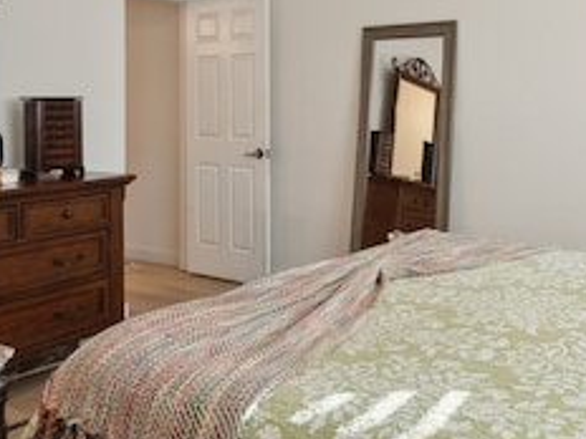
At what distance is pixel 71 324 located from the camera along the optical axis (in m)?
3.61

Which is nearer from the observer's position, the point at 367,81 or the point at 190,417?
the point at 190,417

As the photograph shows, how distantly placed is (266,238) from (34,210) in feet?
5.72

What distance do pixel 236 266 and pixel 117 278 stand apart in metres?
1.39

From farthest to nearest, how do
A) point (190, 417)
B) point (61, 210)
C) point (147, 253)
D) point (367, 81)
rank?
point (147, 253)
point (367, 81)
point (61, 210)
point (190, 417)

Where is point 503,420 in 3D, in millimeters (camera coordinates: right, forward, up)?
(367, 1180, -341)

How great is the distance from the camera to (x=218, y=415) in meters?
1.36

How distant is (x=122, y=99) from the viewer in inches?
167

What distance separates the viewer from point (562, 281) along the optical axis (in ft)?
6.77

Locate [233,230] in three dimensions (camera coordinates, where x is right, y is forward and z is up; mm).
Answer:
(-356, 5038, -49)

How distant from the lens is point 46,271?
3480mm

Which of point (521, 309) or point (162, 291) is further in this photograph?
point (162, 291)

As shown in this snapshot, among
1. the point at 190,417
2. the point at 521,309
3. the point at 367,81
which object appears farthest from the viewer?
the point at 367,81

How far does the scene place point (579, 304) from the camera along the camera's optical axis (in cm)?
183

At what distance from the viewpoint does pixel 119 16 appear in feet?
13.6

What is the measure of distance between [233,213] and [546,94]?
2410 millimetres

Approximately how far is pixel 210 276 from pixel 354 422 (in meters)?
4.15

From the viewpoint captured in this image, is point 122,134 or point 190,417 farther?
point 122,134

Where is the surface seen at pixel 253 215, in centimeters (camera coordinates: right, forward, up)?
(-22, 486, 5)

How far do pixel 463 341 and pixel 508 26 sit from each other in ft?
8.18

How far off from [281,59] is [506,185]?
185 centimetres

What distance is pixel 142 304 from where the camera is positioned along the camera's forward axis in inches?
191

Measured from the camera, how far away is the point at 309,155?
4621 millimetres
